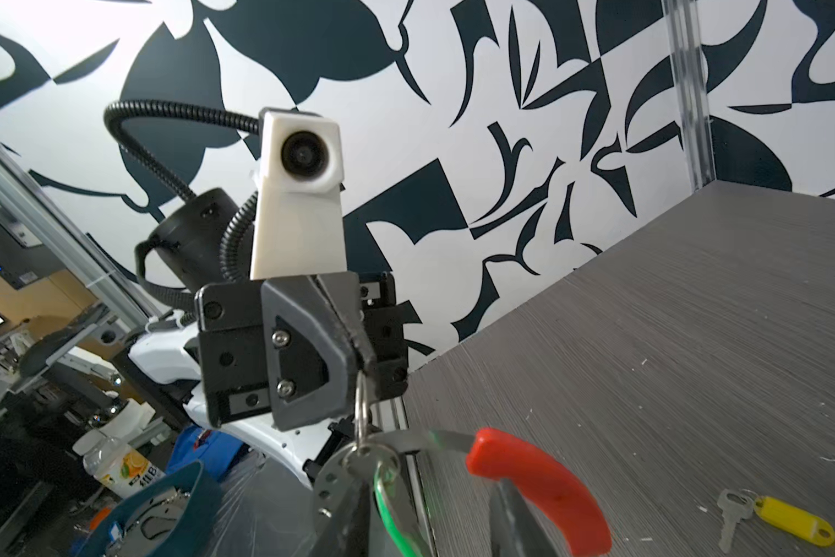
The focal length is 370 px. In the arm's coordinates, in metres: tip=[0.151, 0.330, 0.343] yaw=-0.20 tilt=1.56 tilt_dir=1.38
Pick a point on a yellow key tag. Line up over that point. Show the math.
Yellow key tag: at (796, 520)
Going straight down, the gripper lands: below the image
Gap right in the image ≈ 0.178 m
Gap up in the image ≈ 0.123 m
Image right, in the arm's axes = (cos(yaw), sin(yaw)) = (cos(-0.20), sin(-0.20)) = (0.980, -0.199)
Image up, in the arm's axes = (-sin(yaw), cos(yaw)) = (0.199, 0.980)
Move = gap right · image right + gap up · image up = 0.178 · (0.980, -0.199) + 0.123 · (0.199, 0.980) = (0.199, 0.085) m
Goal = tip + move = (0.151, 0.330) + (0.199, 0.085) = (0.350, 0.415) m
Length of the move = √(0.199² + 0.085²) = 0.216 m
Lined up to begin with (within 0.02 m)? 0.216 ≥ 0.02, so no
